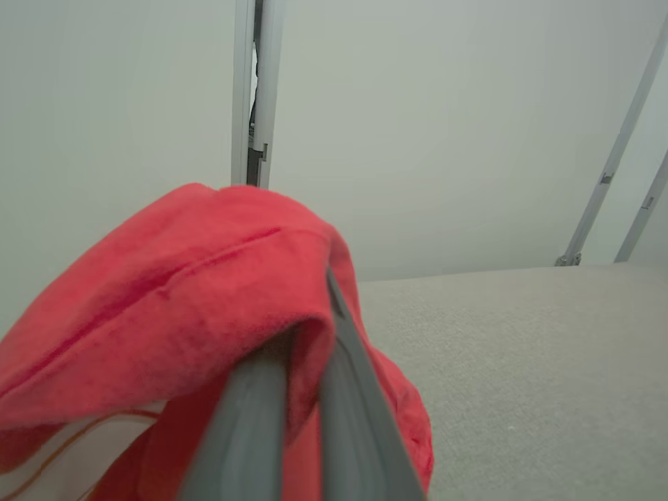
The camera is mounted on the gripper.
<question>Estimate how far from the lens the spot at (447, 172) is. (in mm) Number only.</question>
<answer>855</answer>
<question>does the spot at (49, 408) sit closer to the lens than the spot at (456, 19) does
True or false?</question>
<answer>true</answer>
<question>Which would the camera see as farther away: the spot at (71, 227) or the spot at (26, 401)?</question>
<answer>spot at (71, 227)</answer>
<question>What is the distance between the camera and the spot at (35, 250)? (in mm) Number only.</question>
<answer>540</answer>
